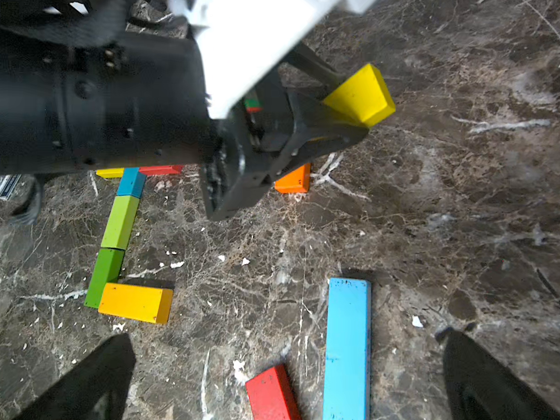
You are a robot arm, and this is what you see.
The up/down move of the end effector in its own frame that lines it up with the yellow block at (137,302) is 16.0 cm down.
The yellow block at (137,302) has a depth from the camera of 31.2 cm.
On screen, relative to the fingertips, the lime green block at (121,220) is higher.
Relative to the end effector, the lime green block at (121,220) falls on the left.
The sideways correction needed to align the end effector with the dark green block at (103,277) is 20.5 cm left.
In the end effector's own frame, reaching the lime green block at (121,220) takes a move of 19.5 cm left, 12.3 cm down and 24.2 cm forward.
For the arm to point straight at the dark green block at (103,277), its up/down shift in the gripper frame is 16.6 cm down.
